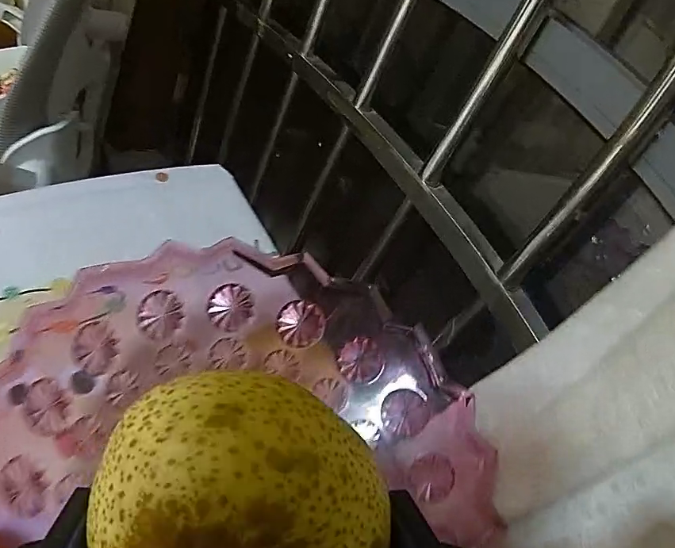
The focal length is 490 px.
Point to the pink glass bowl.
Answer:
(158,327)

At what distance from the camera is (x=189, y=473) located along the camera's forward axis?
77 mm

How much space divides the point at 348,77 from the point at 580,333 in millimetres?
407

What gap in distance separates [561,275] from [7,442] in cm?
38.9

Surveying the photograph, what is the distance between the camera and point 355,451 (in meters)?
0.095

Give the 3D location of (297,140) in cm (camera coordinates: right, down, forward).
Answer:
(-4.5, -16.7, 59.7)

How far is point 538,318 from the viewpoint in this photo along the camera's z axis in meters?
0.380

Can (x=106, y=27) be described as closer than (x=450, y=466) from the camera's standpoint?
No

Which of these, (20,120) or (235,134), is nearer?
(20,120)

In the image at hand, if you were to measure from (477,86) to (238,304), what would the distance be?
266 mm

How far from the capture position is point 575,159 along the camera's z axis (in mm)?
339

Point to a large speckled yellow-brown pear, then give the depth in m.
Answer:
(238,523), 0.074 m

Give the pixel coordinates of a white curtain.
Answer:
(674, 392)

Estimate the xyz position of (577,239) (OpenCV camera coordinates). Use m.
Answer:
(0.184, -0.034, 0.342)

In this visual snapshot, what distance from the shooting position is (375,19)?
0.458 m

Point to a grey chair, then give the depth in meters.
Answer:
(47, 73), 0.425 meters

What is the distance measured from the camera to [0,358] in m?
0.249

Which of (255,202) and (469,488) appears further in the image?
(255,202)

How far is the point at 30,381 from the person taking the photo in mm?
197

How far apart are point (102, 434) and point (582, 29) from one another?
428mm

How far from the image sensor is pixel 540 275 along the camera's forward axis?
37.8 centimetres
